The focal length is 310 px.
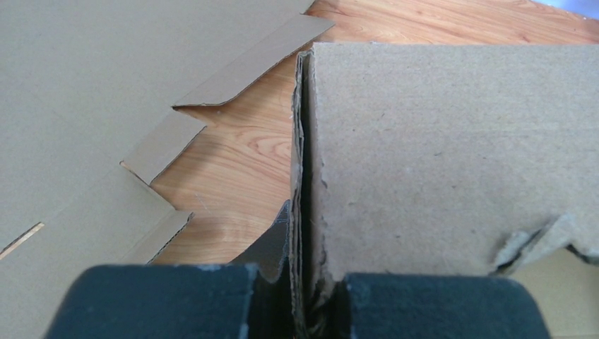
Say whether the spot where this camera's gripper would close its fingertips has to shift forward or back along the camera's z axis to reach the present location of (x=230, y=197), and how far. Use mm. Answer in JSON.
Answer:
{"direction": "forward", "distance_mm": 85}

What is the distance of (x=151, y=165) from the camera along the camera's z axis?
20.5cm

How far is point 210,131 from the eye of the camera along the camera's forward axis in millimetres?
255

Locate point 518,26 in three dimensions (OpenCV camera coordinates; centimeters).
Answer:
(28.6, -19.6, 40.5)

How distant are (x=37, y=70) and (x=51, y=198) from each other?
11.5 cm

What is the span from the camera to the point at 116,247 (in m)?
0.203

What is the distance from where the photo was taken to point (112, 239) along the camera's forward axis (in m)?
0.205

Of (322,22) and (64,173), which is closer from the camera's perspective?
(64,173)

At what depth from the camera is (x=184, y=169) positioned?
0.778 feet

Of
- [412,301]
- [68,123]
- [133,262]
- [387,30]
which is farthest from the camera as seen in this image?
[387,30]

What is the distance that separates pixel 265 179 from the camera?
0.809 feet

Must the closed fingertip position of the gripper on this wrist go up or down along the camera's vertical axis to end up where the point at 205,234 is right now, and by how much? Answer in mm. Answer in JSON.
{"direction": "down", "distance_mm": 28}

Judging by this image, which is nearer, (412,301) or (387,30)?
(412,301)

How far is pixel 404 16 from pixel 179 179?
320 mm

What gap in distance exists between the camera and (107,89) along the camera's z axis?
9.82 inches

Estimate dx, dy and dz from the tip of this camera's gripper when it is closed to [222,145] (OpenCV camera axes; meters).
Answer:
(-0.067, -0.039, 0.102)

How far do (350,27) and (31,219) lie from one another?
0.334m

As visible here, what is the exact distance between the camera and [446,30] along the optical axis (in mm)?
372

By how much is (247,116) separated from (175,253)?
0.414ft

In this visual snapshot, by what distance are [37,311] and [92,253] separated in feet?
0.132

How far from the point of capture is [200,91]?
251 millimetres

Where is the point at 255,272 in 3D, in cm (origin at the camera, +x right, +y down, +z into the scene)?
(-0.5, 1.1, 3.4)

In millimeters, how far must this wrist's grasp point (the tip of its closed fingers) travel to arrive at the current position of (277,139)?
124

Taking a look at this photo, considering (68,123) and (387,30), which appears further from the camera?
(387,30)

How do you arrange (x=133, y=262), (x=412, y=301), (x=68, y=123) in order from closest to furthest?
(x=412, y=301) < (x=133, y=262) < (x=68, y=123)

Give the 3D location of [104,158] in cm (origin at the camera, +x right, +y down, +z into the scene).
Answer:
(-15.0, -1.0, 22.6)

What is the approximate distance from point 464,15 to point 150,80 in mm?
384
